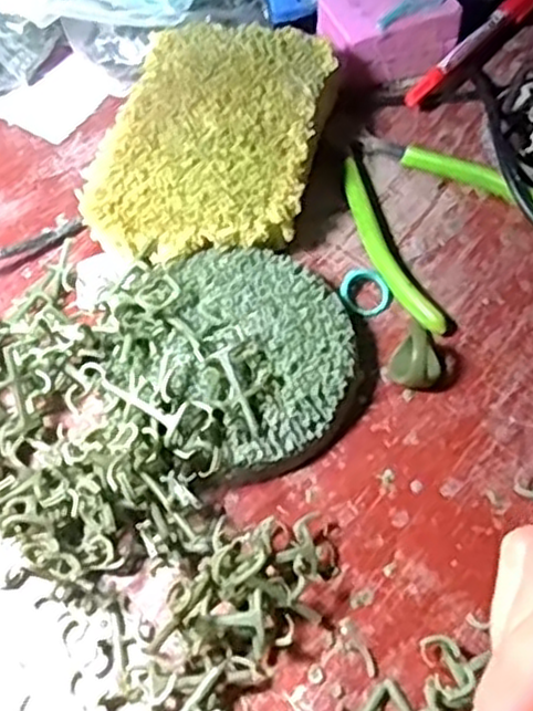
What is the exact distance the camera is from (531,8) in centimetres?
46.4

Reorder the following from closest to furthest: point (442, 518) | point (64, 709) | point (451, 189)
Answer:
point (64, 709), point (442, 518), point (451, 189)

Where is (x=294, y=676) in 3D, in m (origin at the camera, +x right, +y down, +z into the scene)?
(0.009, 0.109, 0.285)

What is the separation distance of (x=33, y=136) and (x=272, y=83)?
0.142 m

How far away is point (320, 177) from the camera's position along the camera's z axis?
39.7 cm

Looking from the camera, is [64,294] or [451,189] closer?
[64,294]

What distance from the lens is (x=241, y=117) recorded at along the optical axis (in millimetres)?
367

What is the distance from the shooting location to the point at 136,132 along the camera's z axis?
367 mm

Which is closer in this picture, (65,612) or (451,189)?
(65,612)

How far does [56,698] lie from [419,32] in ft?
1.170

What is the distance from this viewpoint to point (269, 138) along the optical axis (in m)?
0.361

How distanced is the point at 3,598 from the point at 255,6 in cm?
32.4

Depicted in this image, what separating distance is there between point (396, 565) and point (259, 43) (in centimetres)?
25.5

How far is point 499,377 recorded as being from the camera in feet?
1.130

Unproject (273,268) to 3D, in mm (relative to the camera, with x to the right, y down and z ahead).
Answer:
(3, -39, 352)

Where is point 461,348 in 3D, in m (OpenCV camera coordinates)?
(0.085, -0.003, 0.352)

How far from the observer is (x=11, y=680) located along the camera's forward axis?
287 mm

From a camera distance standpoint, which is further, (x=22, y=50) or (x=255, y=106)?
(x=22, y=50)

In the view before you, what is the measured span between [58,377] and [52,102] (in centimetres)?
19.3

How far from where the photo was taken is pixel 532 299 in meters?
0.366

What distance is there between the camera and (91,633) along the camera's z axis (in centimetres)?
29.3

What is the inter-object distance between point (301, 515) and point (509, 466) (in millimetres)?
85

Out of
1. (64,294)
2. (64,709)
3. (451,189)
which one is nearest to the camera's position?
(64,709)
